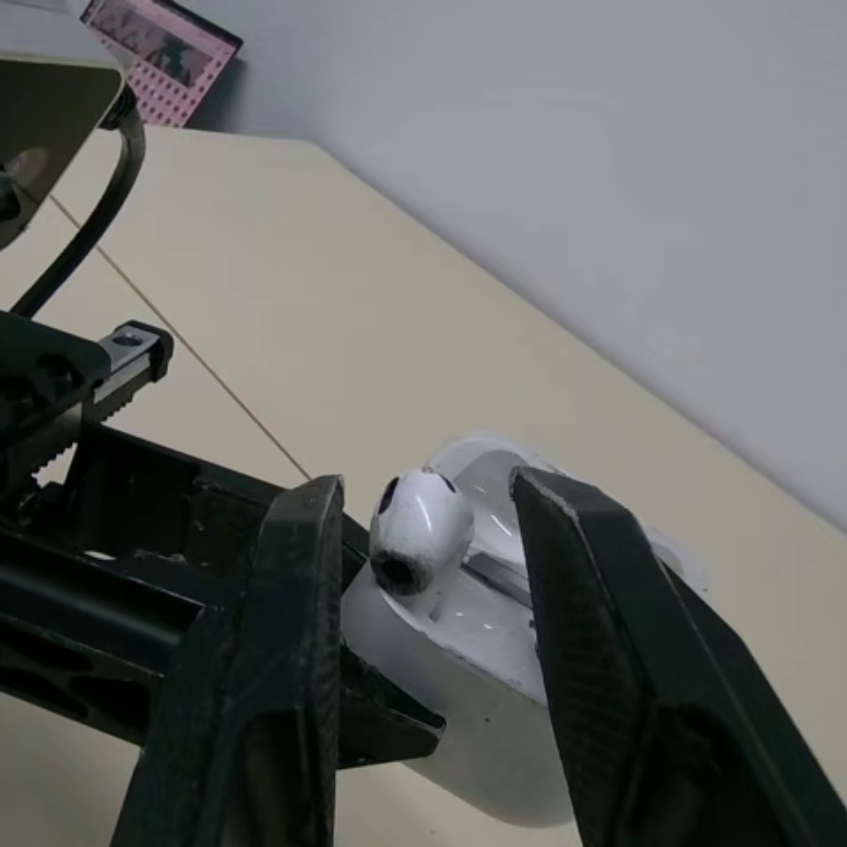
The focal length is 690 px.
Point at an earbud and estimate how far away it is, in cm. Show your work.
Location: (424, 519)
Edge pixels: (389, 592), (446, 478)
Size in the image = sqrt((446 - 389)**2 + (592 - 478)**2) = 127 px
True size ~ 1.9 cm
Distance from the camera = focal length * true size / size in the image = 690 * 1.9 / 127 = 10.3 cm
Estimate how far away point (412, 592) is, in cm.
9.7
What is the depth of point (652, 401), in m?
0.655
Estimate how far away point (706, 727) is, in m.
0.060
